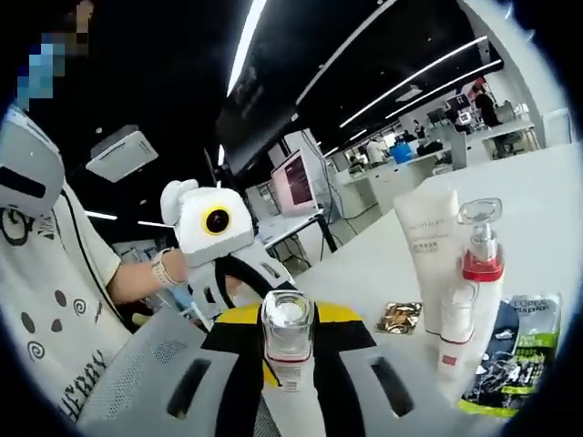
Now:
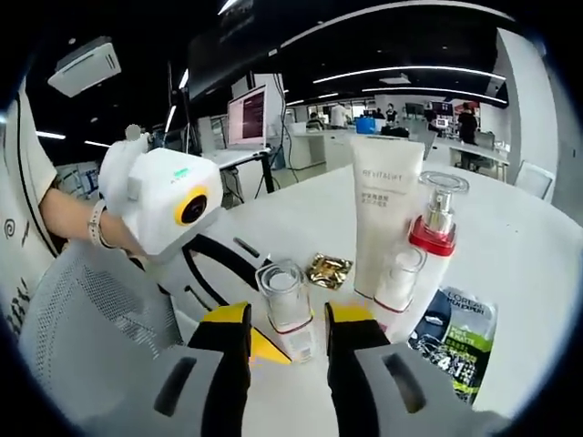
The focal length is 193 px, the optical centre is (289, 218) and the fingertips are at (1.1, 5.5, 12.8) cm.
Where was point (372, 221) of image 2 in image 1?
[428, 268]
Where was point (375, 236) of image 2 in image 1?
[434, 280]
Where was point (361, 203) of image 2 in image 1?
[415, 254]
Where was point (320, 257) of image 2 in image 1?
[391, 305]
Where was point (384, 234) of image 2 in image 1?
[441, 276]
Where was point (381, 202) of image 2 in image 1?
[432, 248]
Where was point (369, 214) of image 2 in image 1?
[424, 262]
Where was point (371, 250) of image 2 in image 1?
[432, 294]
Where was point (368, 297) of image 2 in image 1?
[437, 334]
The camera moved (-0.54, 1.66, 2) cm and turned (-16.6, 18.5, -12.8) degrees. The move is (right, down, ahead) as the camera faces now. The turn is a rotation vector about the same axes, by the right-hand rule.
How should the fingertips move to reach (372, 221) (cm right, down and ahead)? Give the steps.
In image 1: (428, 268)
Lens distortion: too large to triangulate
Estimated depth ≈ 14.6 cm
Right of the camera ≈ 6.7 cm
Down from the camera ≈ 0.2 cm
From the fingertips = (right, down, depth) - fingertips = (6.7, 0.2, 14.6) - (1.1, 5.5, 12.8) = (5.6, -5.3, 1.8) cm
Between the fingers? no
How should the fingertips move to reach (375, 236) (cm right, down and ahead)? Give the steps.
In image 1: (434, 280)
Lens distortion: too large to triangulate
Estimated depth ≈ 14.7 cm
Right of the camera ≈ 7.1 cm
Down from the camera ≈ 1.4 cm
From the fingertips = (right, down, depth) - fingertips = (7.1, 1.4, 14.7) - (1.1, 5.5, 12.8) = (6.0, -4.1, 1.9) cm
Between the fingers? no
